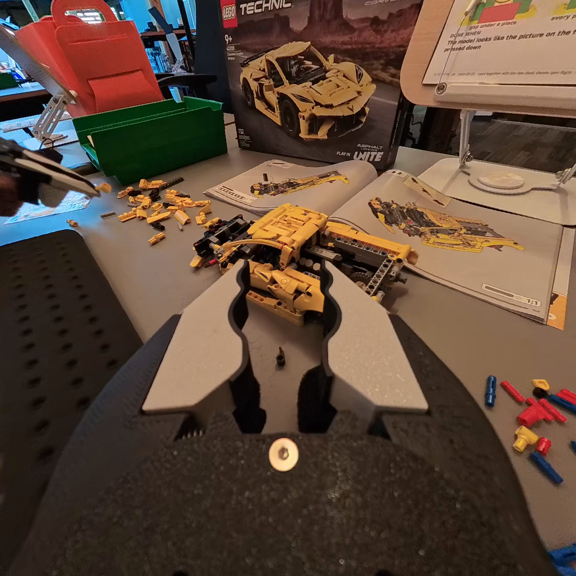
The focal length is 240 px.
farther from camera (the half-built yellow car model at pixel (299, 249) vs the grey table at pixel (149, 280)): The grey table.
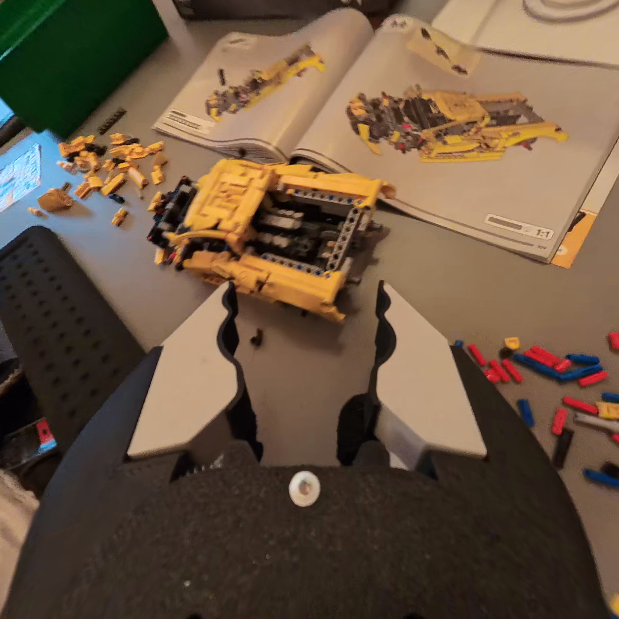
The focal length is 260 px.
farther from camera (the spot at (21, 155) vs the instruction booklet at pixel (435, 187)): The spot at (21, 155).
